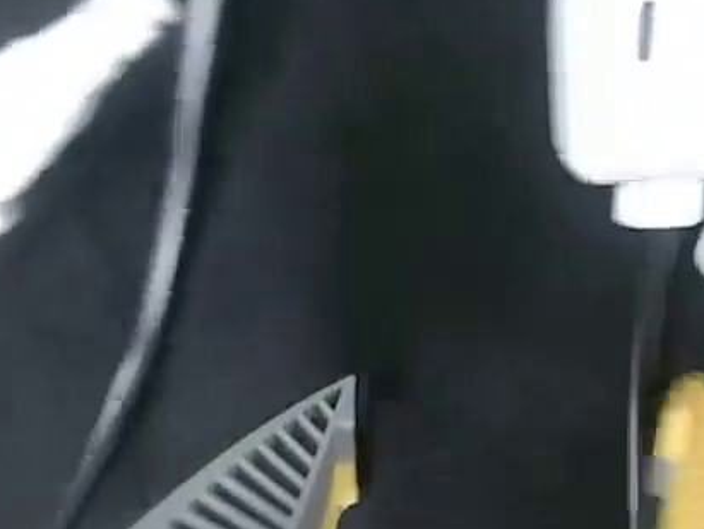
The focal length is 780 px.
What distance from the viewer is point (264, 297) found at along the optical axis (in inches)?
4.82

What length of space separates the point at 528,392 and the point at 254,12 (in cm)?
7.1

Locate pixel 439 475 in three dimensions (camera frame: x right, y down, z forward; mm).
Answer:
(15, 35, 130)

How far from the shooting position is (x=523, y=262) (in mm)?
117

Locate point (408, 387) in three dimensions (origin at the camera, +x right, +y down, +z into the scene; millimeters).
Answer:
(9, 20, 125)

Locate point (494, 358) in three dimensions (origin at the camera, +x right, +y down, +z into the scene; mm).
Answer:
(23, 15, 122)

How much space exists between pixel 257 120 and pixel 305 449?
1.87 inches

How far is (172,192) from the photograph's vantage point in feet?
0.39

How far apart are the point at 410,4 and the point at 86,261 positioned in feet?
0.20

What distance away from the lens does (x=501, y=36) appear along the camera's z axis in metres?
0.11

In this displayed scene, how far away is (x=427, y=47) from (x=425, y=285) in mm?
35

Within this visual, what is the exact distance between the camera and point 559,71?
95mm

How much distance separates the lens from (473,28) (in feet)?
0.35

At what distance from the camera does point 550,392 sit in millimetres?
123

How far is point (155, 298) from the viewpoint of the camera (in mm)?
124

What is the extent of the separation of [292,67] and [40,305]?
55mm

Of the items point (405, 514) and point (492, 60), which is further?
point (405, 514)

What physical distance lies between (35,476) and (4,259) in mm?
39

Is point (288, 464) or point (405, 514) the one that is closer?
point (288, 464)

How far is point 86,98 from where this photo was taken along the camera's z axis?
115 mm

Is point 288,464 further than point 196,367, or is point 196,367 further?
point 196,367
